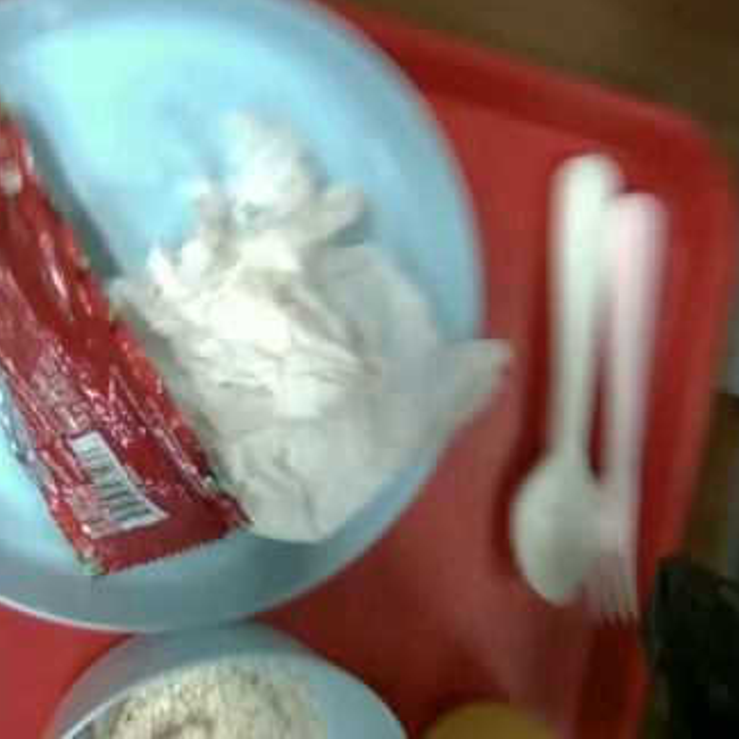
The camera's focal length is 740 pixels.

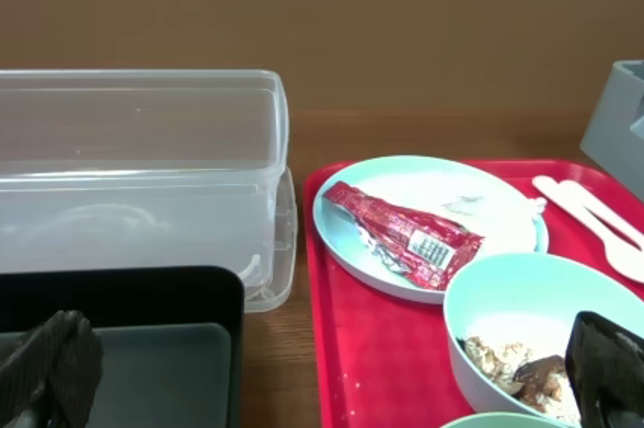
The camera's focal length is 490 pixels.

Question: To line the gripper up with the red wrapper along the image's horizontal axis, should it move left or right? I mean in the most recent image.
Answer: right

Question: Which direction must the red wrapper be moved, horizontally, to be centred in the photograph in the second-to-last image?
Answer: right

